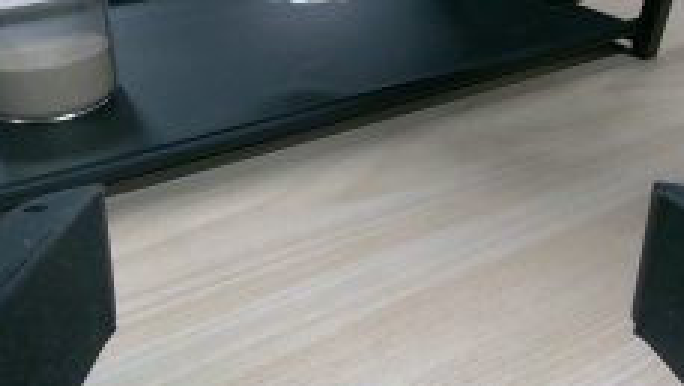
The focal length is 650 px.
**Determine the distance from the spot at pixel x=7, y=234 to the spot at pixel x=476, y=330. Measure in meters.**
0.132 meters

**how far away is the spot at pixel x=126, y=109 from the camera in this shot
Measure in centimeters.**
26.9 centimeters

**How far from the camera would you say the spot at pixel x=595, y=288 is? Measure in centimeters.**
19.5 centimeters

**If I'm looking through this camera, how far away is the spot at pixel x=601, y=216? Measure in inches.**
8.9 inches

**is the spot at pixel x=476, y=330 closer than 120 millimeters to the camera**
nope

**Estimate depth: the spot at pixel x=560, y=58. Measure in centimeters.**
33.0 centimeters

